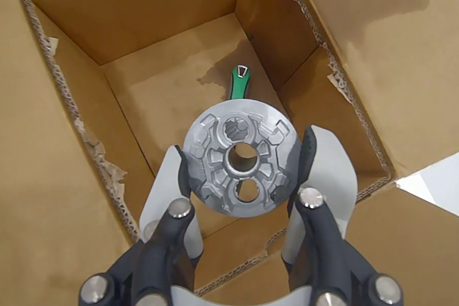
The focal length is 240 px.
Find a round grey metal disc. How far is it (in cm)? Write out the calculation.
Location: (254, 123)
Opposite edges: (234, 215), (247, 99)
Size in the image = sqrt((247 - 234)**2 + (215 - 99)**2) = 117 px
Physical size ~ 5.8 cm
Distance = focal length * physical size / size in the image = 240 * 5.8 / 117 = 11.9 cm
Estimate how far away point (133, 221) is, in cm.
19.5
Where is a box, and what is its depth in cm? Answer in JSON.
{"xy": [68, 84], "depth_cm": 20.5}
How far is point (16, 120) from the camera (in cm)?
17.5
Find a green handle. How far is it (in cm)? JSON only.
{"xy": [241, 74], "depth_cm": 35.3}
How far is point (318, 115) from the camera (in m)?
0.292
